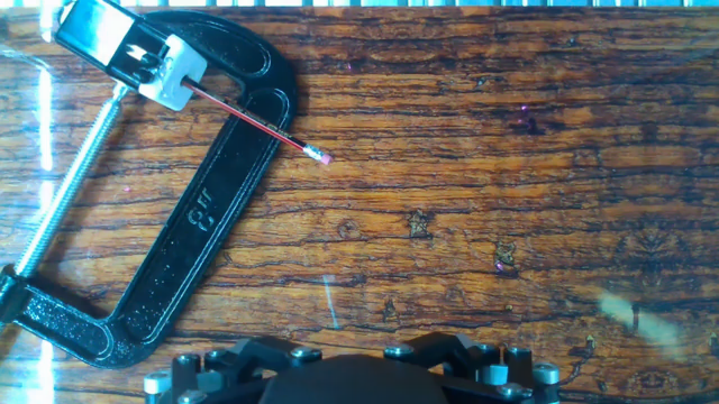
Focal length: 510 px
**Question:** Let me know the depth of pixel x=557, y=148. Measure in cm. Answer in JSON.
**Answer:** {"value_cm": 42.4}

**Question:** What's the camera depth reading for the table at x=507, y=168 in cm? Answer in JSON.
**Answer:** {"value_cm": 42.3}

**Question:** Pixel x=613, y=124 vs the white pencil sharpener at x=166, y=77, which is nearer the lens? Answer in JSON.
**Answer:** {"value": "white pencil sharpener at x=166, y=77"}

**Question:** Find the real distance, not the image one, between the table at x=507, y=168 and the white pencil sharpener at x=166, y=77. Measure in cm. Answer in JSON.
**Answer:** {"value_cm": 27.0}

